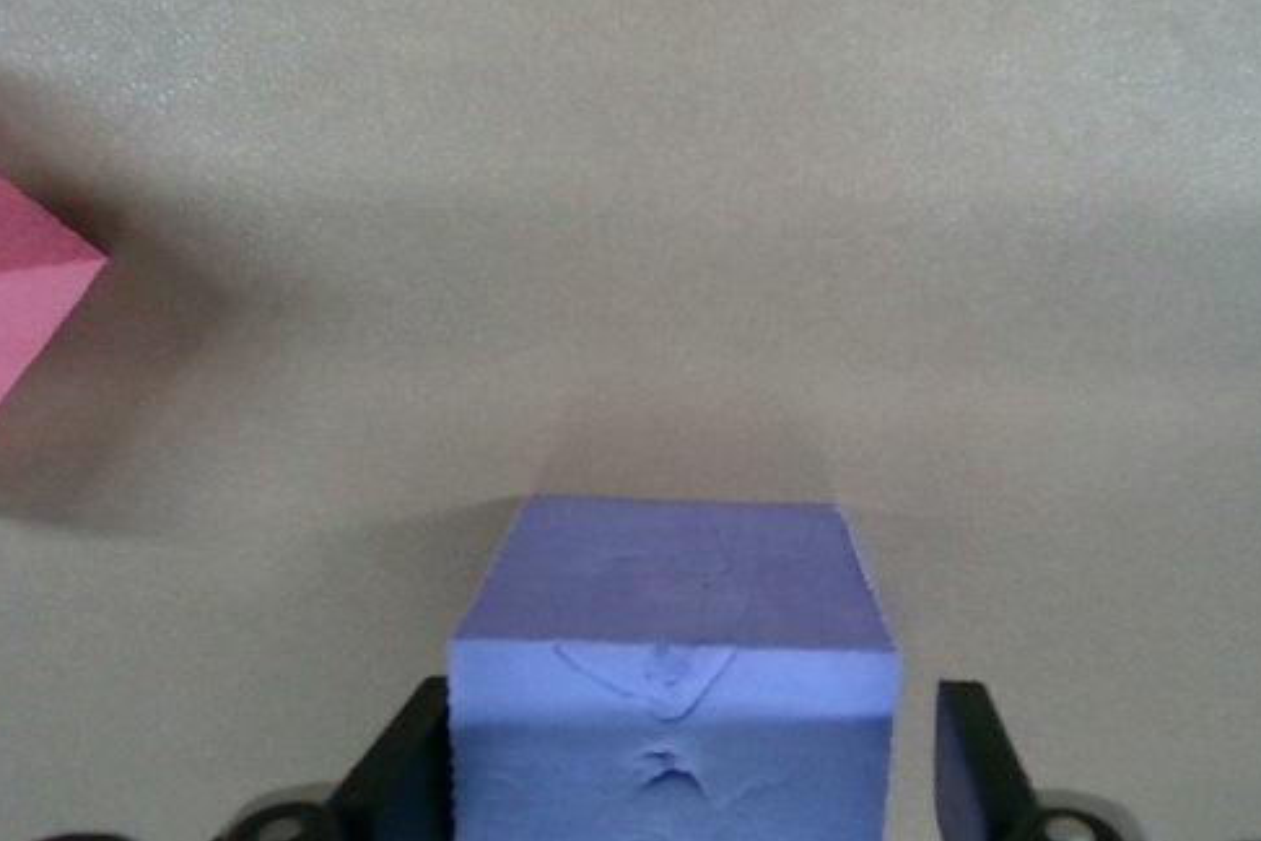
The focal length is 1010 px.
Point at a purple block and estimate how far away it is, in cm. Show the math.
Pixel: (673, 668)
Edges: (455, 741), (888, 741)
Span in pixels = 888 − 455 = 433 px
True span ≈ 5.6 cm
Depth = focal length × true span / span in pixels = 1010 × 5.6 / 433 = 13.1 cm
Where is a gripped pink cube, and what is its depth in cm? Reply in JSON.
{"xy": [11, 271], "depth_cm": 14.9}
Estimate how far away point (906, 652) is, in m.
0.20
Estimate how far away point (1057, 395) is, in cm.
18.9
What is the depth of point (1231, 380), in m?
0.19
